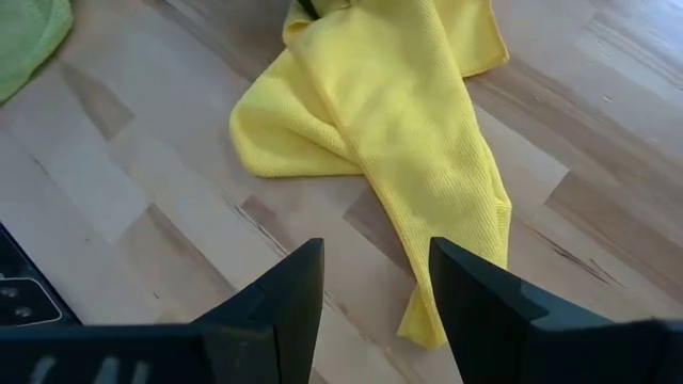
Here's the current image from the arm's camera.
Is the gripper pointing at the yellow cloth located at 354,108 with an error of at most 4.5 cm? Answer yes or no.
yes
Moving left or right — which one takes the gripper away from the towel located at 36,20?
right
To reach the yellow cloth located at 354,108 in this image, which way should the towel located at 36,20 go vertically?
down
